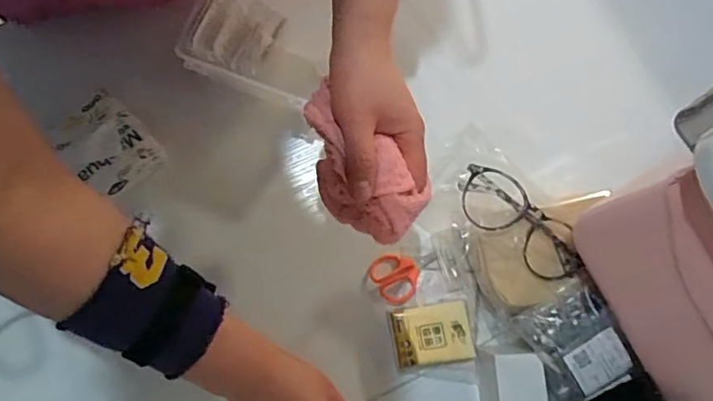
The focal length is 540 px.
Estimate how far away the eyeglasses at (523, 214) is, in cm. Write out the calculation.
Edge pixels: (468, 172), (586, 271)
Physical size ≈ 13.9 cm
Size in pixels = √((586 − 468)² + (271 − 172)²) = 154 px
Depth = focal length × physical size / size in pixels = 540 × 13.9 / 154 = 48.7 cm
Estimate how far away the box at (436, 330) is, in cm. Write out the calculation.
Edge pixels: (392, 341), (470, 328)
Physical size ≈ 7.7 cm
Size in pixels = √((470 − 392)² + (341 − 328)²) = 79 px
Depth = focal length × physical size / size in pixels = 540 × 7.7 / 79 = 52.6 cm
